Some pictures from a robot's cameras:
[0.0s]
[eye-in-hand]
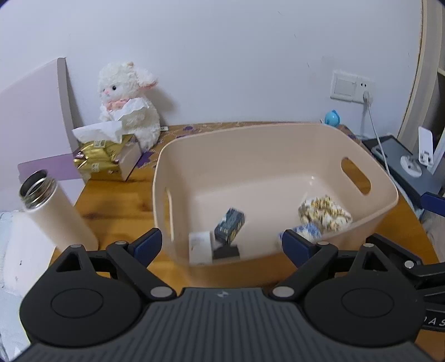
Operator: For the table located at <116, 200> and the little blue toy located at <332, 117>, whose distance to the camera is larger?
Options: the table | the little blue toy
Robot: the little blue toy
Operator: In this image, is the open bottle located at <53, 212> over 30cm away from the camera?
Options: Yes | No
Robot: No
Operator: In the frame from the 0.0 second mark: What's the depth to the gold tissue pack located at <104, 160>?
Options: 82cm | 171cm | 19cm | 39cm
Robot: 39cm
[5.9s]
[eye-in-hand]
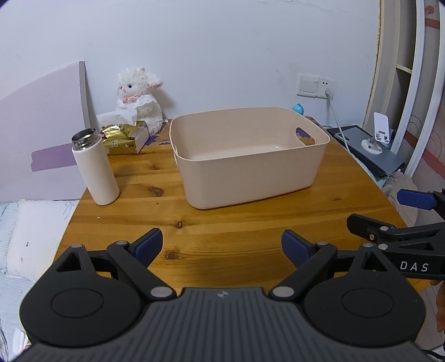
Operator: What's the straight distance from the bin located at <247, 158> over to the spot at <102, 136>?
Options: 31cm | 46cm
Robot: 46cm
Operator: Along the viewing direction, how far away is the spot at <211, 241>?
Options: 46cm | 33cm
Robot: 33cm
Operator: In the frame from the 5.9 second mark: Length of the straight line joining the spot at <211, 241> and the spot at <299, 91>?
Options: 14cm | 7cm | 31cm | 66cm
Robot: 66cm
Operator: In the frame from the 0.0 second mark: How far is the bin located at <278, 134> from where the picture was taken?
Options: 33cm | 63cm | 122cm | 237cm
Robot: 33cm
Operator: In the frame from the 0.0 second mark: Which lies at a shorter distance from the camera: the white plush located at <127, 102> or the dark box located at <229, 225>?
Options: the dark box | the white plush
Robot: the dark box
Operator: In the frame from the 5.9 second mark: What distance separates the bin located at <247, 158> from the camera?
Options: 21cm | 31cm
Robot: 31cm
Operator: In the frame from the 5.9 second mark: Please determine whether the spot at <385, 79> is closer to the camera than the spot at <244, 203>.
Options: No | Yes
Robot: No
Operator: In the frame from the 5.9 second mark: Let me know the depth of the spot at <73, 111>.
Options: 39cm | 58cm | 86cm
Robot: 58cm
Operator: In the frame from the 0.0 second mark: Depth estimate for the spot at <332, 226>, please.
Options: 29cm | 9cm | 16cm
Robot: 29cm
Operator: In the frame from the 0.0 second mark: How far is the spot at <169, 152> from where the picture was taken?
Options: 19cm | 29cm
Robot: 29cm
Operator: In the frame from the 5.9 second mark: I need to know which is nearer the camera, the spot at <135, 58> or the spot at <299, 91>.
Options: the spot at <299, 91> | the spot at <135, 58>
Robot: the spot at <135, 58>
